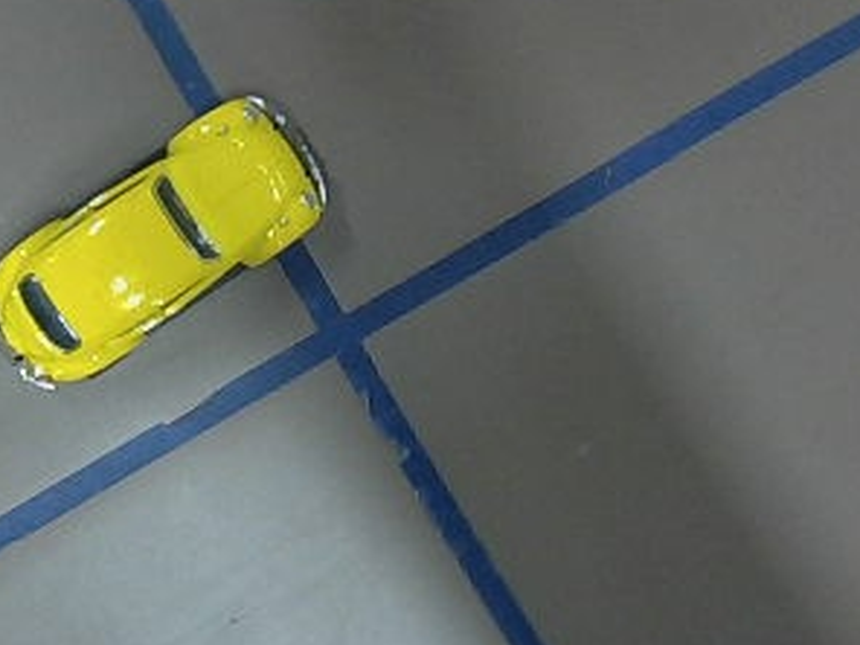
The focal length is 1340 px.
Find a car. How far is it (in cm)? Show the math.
Position in the image: (230, 193)
Edges: (0, 350), (304, 140)
Size in the image = sqrt((304 - 0)^2 + (350 - 140)^2) = 369 px
True size: about 11.5 cm
Distance = focal length * true size / size in the image = 1340 * 11.5 / 369 = 41.8 cm
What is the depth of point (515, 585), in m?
0.439
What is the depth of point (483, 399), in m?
0.432
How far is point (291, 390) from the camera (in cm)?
43.0
